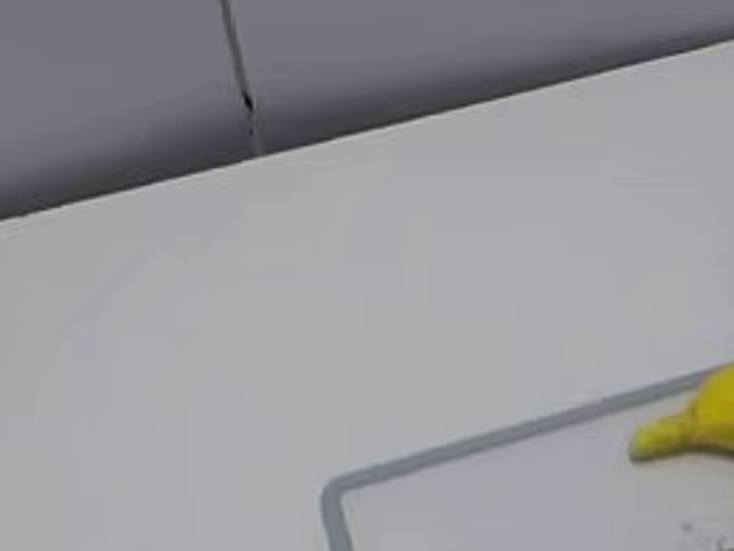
Does pixel [485, 403] or pixel [614, 71] sit farther from the camera?
A. pixel [485, 403]
B. pixel [614, 71]
B. pixel [614, 71]
Pixel [260, 414] and pixel [580, 260]: distance?
A. 159 millimetres
B. 245 millimetres
A. 159 millimetres
Could you estimate how far pixel [428, 29] is from the camera?
A. 1276 millimetres
B. 682 millimetres
B. 682 millimetres
Please tell me the depth of pixel [260, 414] as seen from the camera.
A. 996 millimetres
B. 576 millimetres
C. 2979 millimetres
D. 1723 millimetres
B. 576 millimetres
Ranking pixel [729, 482] and pixel [409, 226] by distance from the camera, which comes out farther?
A. pixel [729, 482]
B. pixel [409, 226]
B. pixel [409, 226]
